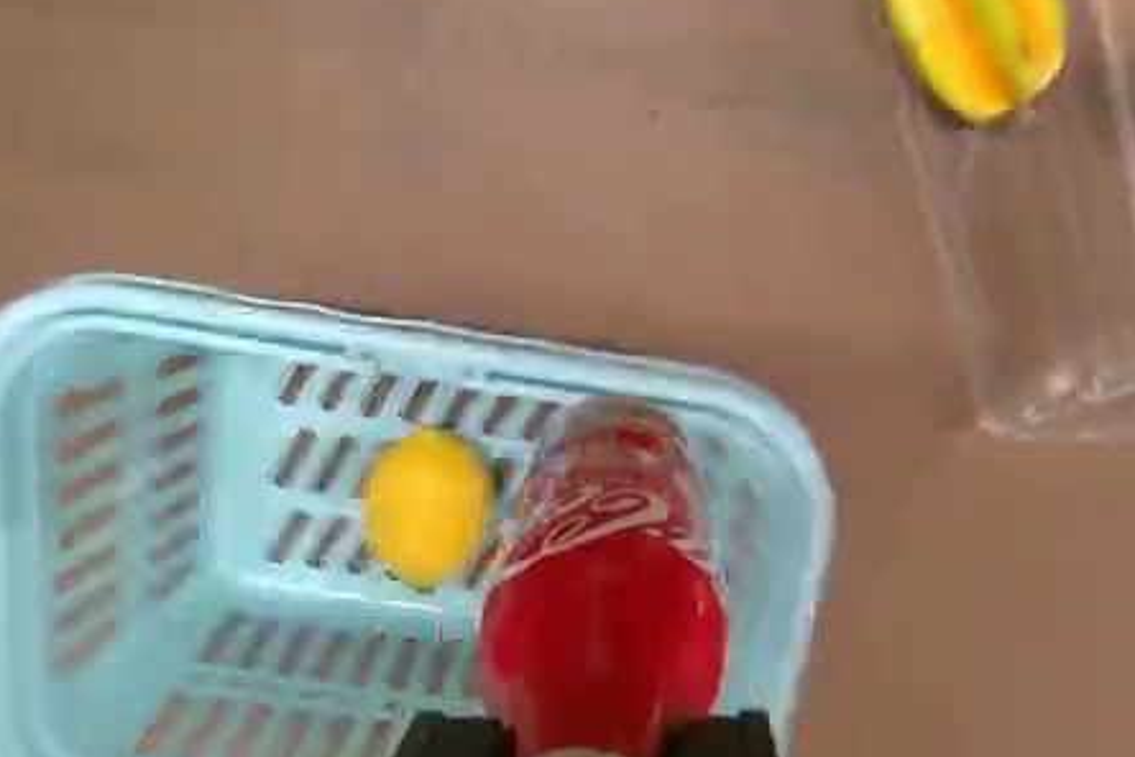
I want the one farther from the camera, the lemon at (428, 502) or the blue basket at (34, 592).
The more distant is the lemon.
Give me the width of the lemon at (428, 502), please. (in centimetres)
The lemon at (428, 502): about 6.6 cm.
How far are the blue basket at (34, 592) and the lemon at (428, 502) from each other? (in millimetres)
Around 172 mm, point to point.
